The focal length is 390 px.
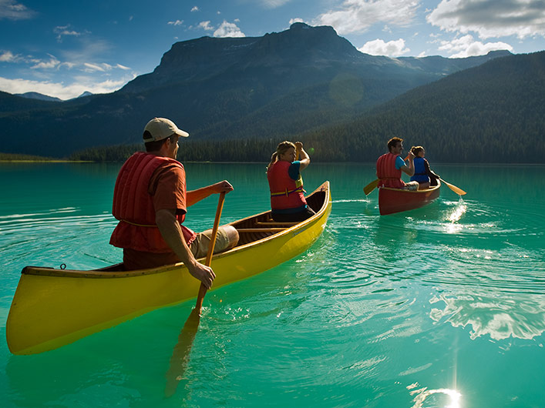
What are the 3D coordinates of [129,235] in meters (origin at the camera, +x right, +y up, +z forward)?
(-1.60, -0.36, 4.49)

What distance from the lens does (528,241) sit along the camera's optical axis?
9074 mm

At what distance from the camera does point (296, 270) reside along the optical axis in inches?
281

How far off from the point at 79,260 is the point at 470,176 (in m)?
38.2

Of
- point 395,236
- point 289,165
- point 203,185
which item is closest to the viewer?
point 289,165

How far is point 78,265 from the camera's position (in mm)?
7265

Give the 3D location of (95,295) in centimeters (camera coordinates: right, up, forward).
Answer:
(-184, -96, 419)

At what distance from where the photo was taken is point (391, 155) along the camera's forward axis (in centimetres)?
1320

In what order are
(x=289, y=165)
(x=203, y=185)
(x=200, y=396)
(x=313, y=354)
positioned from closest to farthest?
(x=200, y=396) < (x=313, y=354) < (x=289, y=165) < (x=203, y=185)

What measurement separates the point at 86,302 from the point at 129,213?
1008 millimetres

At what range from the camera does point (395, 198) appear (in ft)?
42.5

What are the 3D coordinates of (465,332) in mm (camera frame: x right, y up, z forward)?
(2260, -1498, 4517)

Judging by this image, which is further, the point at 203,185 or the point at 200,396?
the point at 203,185

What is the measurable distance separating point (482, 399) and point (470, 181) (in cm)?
3157

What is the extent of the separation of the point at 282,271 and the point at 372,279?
1.58 m

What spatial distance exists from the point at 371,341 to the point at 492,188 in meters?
23.1

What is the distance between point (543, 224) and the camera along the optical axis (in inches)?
447

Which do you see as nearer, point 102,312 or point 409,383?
point 409,383

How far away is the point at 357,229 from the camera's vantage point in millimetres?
10936

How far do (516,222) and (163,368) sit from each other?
11463mm

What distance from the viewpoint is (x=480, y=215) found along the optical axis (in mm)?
13129

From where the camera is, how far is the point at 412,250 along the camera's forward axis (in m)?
8.48

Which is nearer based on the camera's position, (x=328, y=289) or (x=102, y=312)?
(x=102, y=312)
